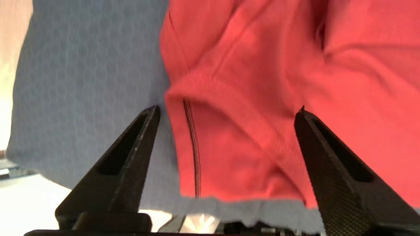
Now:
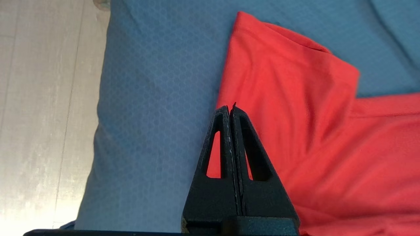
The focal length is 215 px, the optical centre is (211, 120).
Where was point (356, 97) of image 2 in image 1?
out of view
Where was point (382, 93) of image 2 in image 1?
out of view
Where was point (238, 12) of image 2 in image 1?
out of view
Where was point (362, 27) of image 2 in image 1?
out of view
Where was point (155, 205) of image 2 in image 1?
[125, 75]
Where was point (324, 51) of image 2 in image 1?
out of view
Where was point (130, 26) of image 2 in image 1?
out of view
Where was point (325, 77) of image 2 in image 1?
out of view
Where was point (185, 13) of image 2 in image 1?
out of view
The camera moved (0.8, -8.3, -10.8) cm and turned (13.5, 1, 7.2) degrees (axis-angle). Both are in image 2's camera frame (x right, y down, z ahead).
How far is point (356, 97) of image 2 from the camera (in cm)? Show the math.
Same point in image 1: out of view, so can't triangulate
Depth by eye ≈ 26.3 cm
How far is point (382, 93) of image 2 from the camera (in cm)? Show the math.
Same point in image 1: out of view, so can't triangulate
Depth by eye ≈ 27.0 cm
